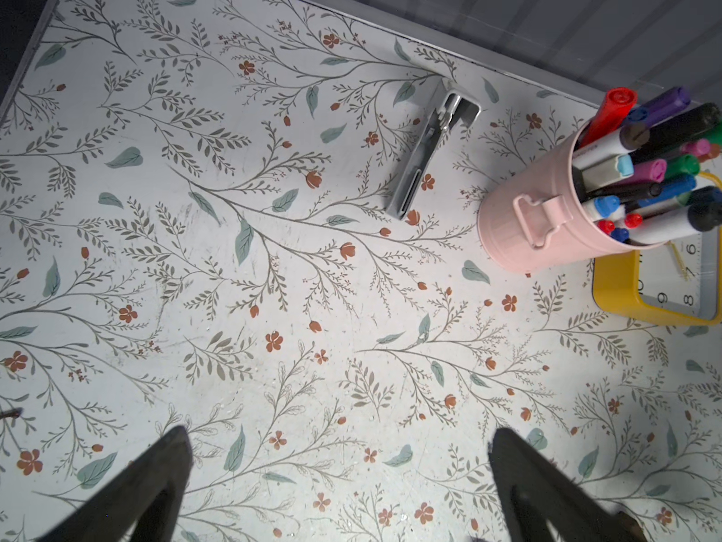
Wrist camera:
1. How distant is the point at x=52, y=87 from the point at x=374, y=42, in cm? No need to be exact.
~31 centimeters
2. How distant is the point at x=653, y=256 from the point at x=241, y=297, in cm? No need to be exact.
~40 centimeters
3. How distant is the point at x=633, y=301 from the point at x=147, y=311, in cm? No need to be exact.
~44 centimeters
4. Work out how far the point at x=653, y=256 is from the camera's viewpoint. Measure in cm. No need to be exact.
~32 centimeters
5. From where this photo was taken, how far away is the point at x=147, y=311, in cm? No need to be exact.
~25 centimeters
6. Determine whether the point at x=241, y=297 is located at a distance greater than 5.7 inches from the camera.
yep
